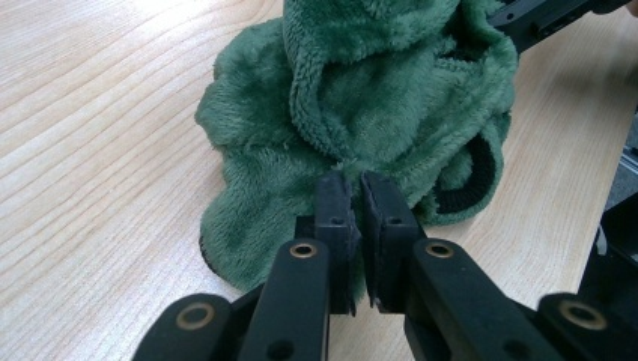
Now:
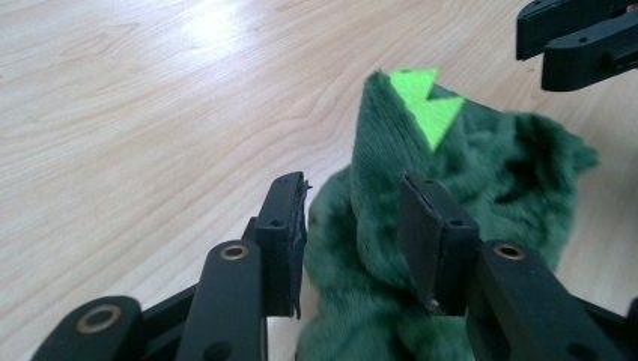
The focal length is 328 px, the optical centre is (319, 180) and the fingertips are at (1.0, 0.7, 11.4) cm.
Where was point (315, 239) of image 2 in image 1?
[218, 90]
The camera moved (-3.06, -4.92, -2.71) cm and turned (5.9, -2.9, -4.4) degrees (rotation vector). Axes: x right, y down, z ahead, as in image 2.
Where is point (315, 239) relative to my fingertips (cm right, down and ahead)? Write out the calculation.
Same point in image 1: (218, 90)
Lens distortion: small
Without the rotation = (218, 90) rotated by (-5.9, 2.9, 4.4) degrees = (244, 120)
Parallax in y = 120 - 239 = -119 px
Pixels from centre = 120 - 180 = -60 px
Depth = (focal length × move down - pixels from centre × move ahead) / parallax = (328 × (-4.92) - (-60) × (-2.71)) / (-119) = (-1613.76 - 162.6) / (-119) = -1776.36 / (-119) = 14.9 cm
Right of the camera = (x - centre x) × depth / focal length = (315 - 319) × 14.9 / 328 = -0.2 cm
Down from the camera = (y - centre y) × depth / focal length = (239 - 180) × 14.9 / 328 = 2.7 cm
From the fingertips = (right, down, depth) - fingertips = (-0.2, 2.7, 14.9) - (1.0, 0.7, 11.4) = (-1.2, 2.0, 3.5) cm
Is that point where the fingertips would close? no
